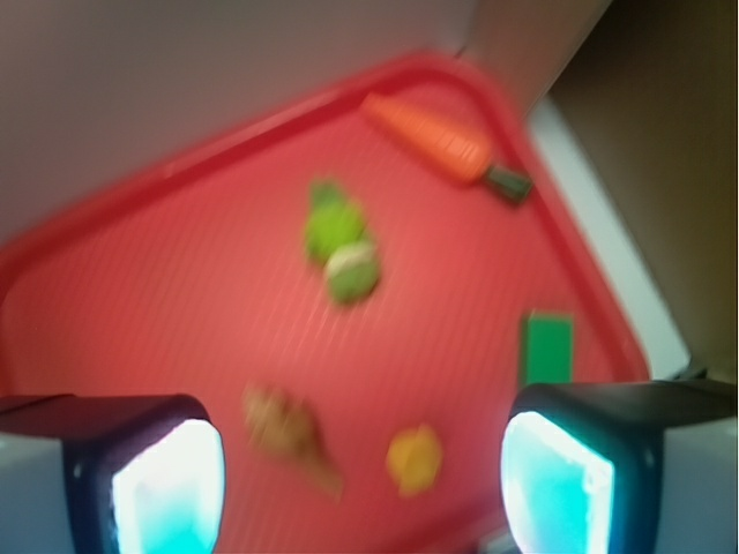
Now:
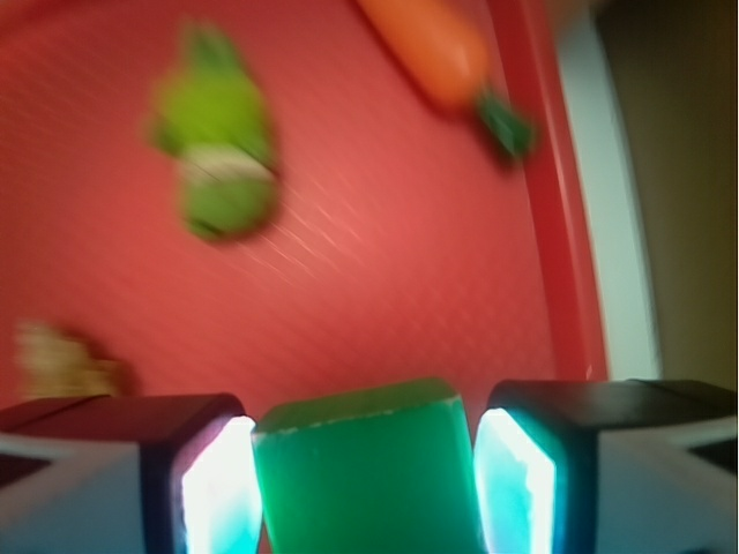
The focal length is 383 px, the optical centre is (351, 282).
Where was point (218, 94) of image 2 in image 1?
[337, 219]
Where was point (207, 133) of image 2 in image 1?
[338, 243]
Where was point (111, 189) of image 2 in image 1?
[277, 291]
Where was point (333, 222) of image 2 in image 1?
[417, 272]
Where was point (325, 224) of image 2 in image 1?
[413, 275]
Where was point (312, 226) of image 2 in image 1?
[405, 279]
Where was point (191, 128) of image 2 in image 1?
[328, 243]
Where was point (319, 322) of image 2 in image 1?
[427, 337]
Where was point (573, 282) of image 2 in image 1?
[581, 265]
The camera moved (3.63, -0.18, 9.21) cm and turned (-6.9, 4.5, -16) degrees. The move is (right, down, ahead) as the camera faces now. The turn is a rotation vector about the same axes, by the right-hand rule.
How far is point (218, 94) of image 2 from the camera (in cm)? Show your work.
In image 1: (337, 219)
Lens distortion: small
Corrected for the turn = (337, 219) rotated by (6.9, -4.5, 16) degrees = (331, 165)
Shift in x = 331 − 218 = 113 px
Pixels from centre = 331 − 351 = -20 px
Depth = (focal length × move right − pixels from centre × move ahead) / shift = (383 × 3.63 − (-20) × 9.21) / 113 = (1390.29 − (-184.2)) / 113 = 1574.49 / 113 = 13.9 cm
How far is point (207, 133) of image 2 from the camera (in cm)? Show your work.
In image 1: (338, 243)
Lens distortion: small
Corrected for the turn = (338, 243) rotated by (6.9, -4.5, 16) degrees = (326, 189)
Shift in x = 326 − 207 = 119 px
Pixels from centre = 326 − 351 = -25 px
Depth = (focal length × move right − pixels from centre × move ahead) / shift = (383 × 3.63 − (-25) × 9.21) / 119 = (1390.29 − (-230.25)) / 119 = 1620.54 / 119 = 13.6 cm
